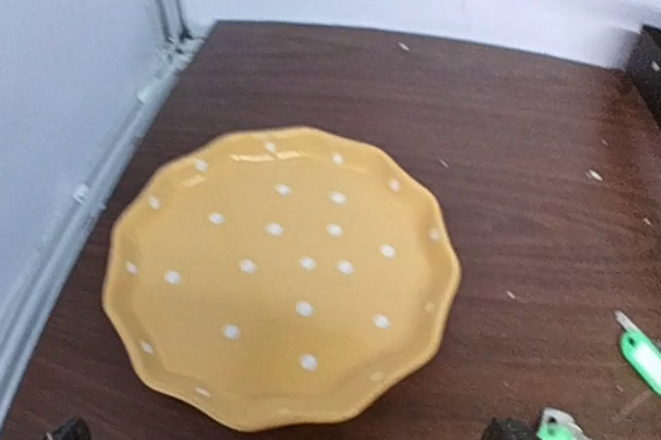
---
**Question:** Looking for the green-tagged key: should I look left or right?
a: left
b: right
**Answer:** b

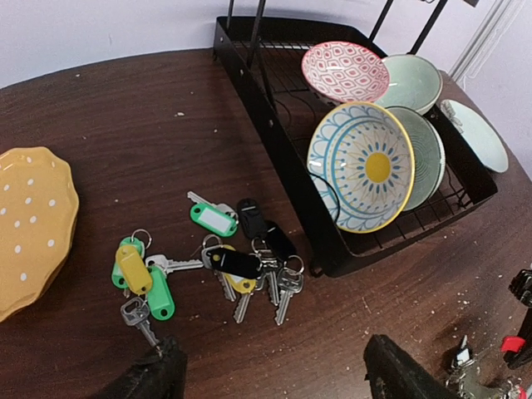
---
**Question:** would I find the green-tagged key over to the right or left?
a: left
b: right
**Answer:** a

